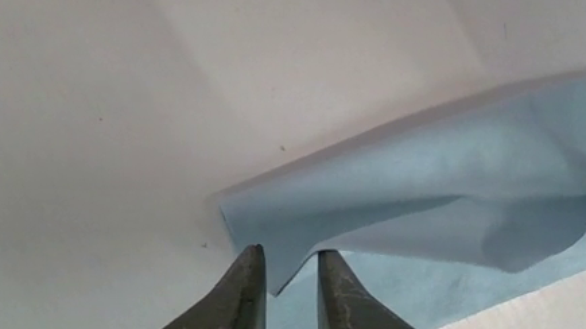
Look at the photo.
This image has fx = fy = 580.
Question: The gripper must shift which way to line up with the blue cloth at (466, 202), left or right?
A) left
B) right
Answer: B

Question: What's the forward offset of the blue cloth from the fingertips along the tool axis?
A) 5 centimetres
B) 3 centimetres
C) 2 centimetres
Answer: B

